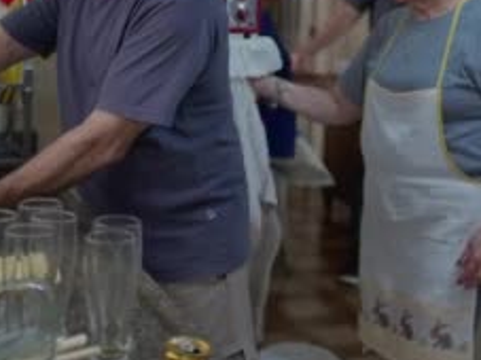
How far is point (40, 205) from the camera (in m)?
1.204
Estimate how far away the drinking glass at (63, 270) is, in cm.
103.8
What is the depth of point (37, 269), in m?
0.992
